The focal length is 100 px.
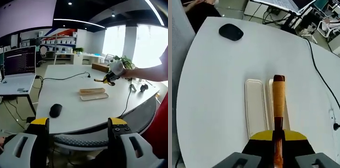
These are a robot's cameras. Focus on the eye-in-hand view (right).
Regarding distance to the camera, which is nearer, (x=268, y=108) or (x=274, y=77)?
(x=274, y=77)

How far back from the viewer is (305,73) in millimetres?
393

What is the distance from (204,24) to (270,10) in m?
2.259

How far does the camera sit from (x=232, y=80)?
0.281 meters

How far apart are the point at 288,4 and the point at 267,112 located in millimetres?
560

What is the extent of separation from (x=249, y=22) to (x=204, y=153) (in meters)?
0.527

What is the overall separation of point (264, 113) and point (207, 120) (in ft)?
0.515

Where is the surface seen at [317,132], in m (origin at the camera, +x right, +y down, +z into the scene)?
(0.225, 0.190, 0.291)

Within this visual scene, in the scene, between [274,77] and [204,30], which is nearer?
[274,77]

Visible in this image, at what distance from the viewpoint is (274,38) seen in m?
0.418

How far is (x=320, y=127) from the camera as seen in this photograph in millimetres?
305

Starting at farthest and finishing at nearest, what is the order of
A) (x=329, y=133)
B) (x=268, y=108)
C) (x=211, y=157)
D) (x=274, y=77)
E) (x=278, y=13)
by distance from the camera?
(x=278, y=13) → (x=329, y=133) → (x=268, y=108) → (x=211, y=157) → (x=274, y=77)

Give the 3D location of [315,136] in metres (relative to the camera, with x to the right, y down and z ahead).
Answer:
(0.215, 0.201, 0.282)

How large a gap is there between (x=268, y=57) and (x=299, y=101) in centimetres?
19.8

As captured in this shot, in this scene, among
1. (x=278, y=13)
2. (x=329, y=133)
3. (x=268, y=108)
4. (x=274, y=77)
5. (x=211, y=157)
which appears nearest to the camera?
(x=274, y=77)

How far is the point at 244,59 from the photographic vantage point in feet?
1.056

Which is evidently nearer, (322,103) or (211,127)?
(211,127)

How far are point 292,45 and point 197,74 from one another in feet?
1.392

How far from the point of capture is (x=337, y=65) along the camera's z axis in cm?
58.7

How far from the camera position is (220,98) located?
0.823 ft

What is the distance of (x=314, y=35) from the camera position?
7.837 feet

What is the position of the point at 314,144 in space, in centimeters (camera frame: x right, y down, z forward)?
(20.1, 22.6, 26.7)

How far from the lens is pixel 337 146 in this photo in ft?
0.939
